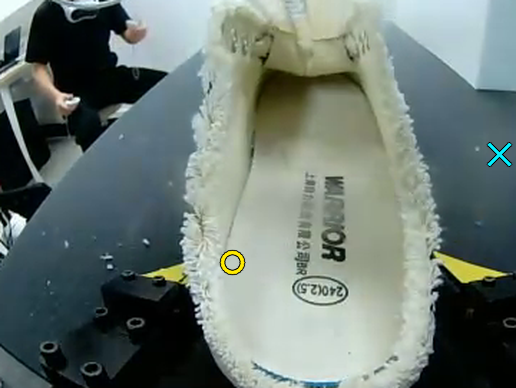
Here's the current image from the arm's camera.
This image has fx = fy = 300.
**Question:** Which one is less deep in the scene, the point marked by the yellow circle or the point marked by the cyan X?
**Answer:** the point marked by the yellow circle

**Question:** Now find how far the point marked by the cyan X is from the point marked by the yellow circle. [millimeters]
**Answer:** 193mm

